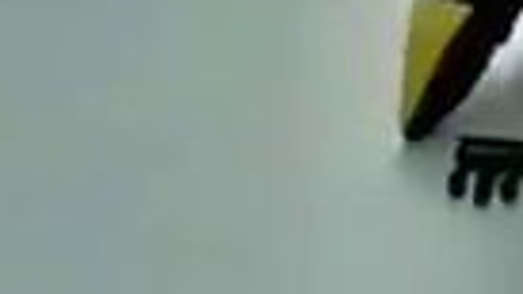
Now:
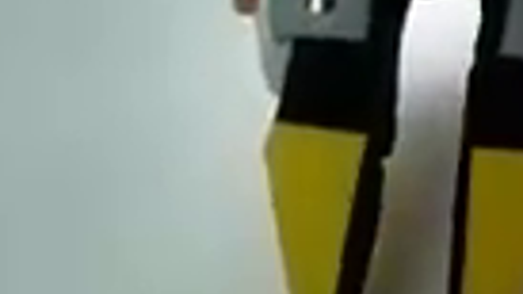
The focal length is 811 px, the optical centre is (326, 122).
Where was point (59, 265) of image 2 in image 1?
[419, 201]
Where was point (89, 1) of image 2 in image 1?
out of view
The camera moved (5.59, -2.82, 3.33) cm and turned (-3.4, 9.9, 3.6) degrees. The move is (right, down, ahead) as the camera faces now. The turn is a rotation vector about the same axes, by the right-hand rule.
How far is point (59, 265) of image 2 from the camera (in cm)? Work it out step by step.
In image 1: (419, 201)
Lens distortion: too large to triangulate
Estimated depth ≈ 19.6 cm
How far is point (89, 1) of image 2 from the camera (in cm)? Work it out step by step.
In image 1: out of view, so can't triangulate
Estimated depth ≈ 36.1 cm
